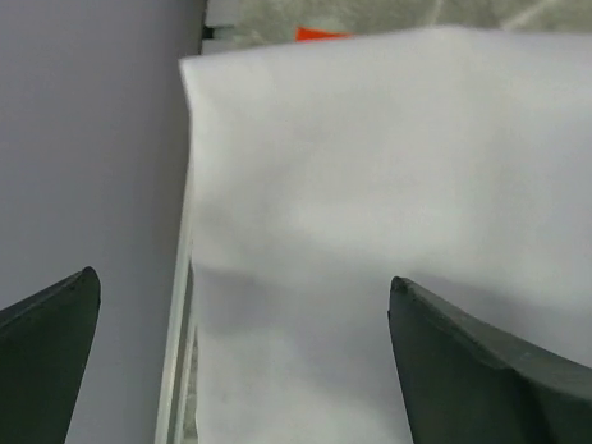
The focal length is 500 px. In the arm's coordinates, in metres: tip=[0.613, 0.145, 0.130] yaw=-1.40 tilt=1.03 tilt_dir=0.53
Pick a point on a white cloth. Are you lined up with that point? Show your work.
White cloth: at (490, 166)
Spot straight below the gripper: (311, 280)
Gap right in the image ≈ 0.064 m
Gap up in the image ≈ 0.039 m
Image right, in the arm's axes = (cos(yaw), sin(yaw)) = (cos(-1.40), sin(-1.40)) = (0.170, -0.985)
Image up, in the arm's axes = (-sin(yaw), cos(yaw)) = (0.985, 0.170)
Move = gap right × image right + gap up × image up = 0.064 × (0.170, -0.985) + 0.039 × (0.985, 0.170) = (0.049, -0.056) m
Target = tip + move = (0.613, 0.145) + (0.049, -0.056) = (0.662, 0.089) m
Distance to move = √(0.049² + (-0.056)²) = 0.074 m
Lined up (within 0.02 m)? 0.074 ≥ 0.02, so no
